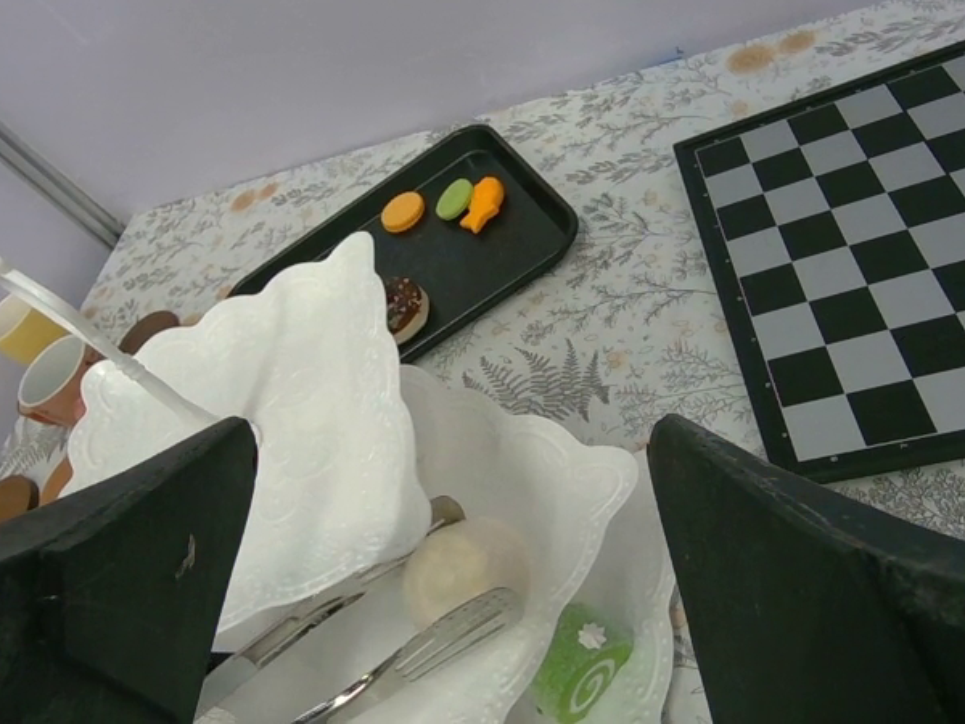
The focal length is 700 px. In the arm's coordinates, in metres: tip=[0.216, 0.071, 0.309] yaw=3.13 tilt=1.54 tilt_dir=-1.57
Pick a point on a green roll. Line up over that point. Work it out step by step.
Green roll: at (592, 644)
Where the gripper would land: (703, 691)
Offset right in the picture ≈ -0.047 m
Offset up in the picture ≈ 0.022 m
Picture right, in the arm's axes = (cos(yaw), sin(yaw)) = (cos(3.13), sin(3.13)) = (-1.000, 0.012)
Picture up, in the arm's axes = (-sin(yaw), cos(yaw)) = (-0.012, -1.000)
Move = offset right × picture right + offset up × picture up = -0.047 × (-1.000, 0.012) + 0.022 × (-0.012, -1.000) = (0.047, -0.023) m
Goal = tip + move = (0.216, 0.071) + (0.047, -0.023) = (0.263, 0.048) m
Distance to move = √(0.047² + (-0.023)²) = 0.052 m
Already lined up (within 0.02 m)? 0.052 ≥ 0.02, so no
